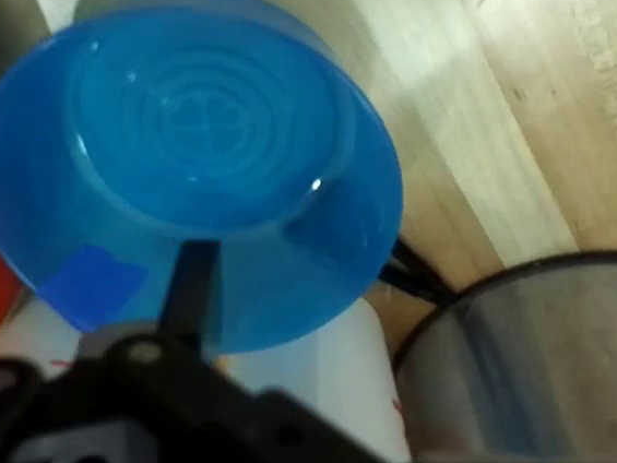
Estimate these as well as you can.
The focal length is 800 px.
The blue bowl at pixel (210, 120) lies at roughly 261 mm from the camera.
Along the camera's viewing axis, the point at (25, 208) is 245 mm out.
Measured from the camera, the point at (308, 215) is 277 mm away.
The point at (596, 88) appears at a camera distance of 252 mm.
